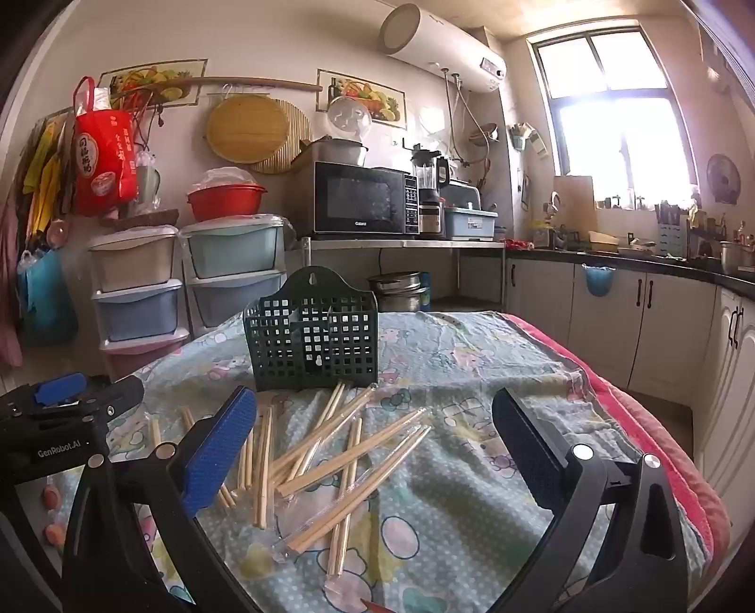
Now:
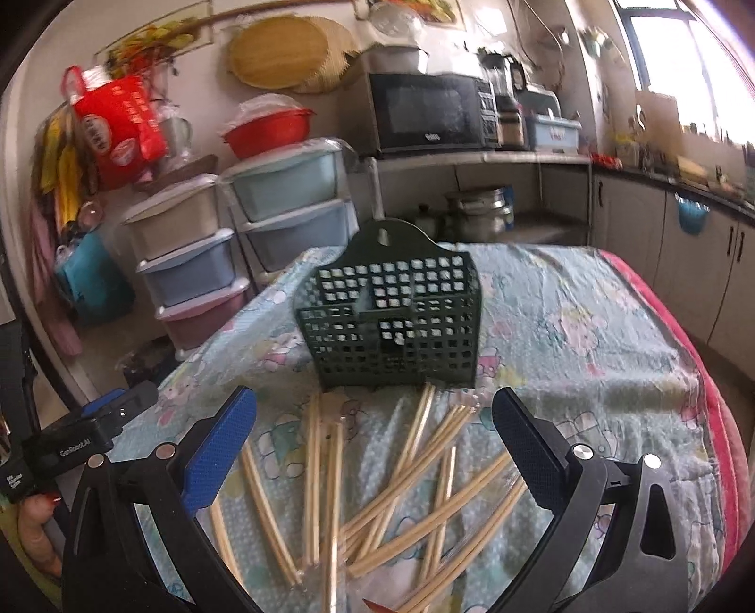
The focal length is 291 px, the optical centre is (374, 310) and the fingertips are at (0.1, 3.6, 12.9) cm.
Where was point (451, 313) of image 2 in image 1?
[358, 335]
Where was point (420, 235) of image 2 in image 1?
[340, 280]
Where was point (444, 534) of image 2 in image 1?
[355, 468]
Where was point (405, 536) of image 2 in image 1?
[323, 466]
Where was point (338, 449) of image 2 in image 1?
[269, 422]
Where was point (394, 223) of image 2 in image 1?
[322, 269]
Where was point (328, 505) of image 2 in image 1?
[260, 454]
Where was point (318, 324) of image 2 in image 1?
[258, 340]
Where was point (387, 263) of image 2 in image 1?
[313, 298]
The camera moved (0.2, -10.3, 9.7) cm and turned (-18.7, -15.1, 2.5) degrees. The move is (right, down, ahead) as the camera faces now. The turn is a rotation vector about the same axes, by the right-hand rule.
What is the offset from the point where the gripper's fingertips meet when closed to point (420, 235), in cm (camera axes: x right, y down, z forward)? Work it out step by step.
Match in image 1: (340, 280)
Lens distortion: small
Without the rotation = (340, 280) rotated by (18.7, 15.1, -2.5) degrees = (415, 176)
Parallax in y = 176 - 235 = -59 px
Pixels from centre = 176 - 310 = -134 px
Depth = (focal length * move down - pixels from centre * move ahead) / parallax = (291 * (-10.3) - (-134) * 9.7) / (-59) = (-2997.3 - (-1299.8)) / (-59) = -1697.5 / (-59) = 28.8 cm
Right of the camera ~ 4.7 cm
Down from the camera ~ -7.6 cm
Offset = (right, down, depth) - fingertips = (4.7, -7.6, 28.8) - (0.1, 3.6, 12.9) = (4.6, -11.2, 15.9) cm
Between the fingers? no
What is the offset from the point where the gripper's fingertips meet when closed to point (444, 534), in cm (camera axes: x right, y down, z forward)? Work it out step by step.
Match in image 1: (355, 468)
Lens distortion: too large to triangulate
Estimated depth ~ 15.8 cm
Right of the camera ~ 5.0 cm
Down from the camera ~ 16.2 cm
Offset = (right, down, depth) - fingertips = (5.0, 16.2, 15.8) - (0.1, 3.6, 12.9) = (4.9, 12.6, 2.9) cm
Between the fingers? no
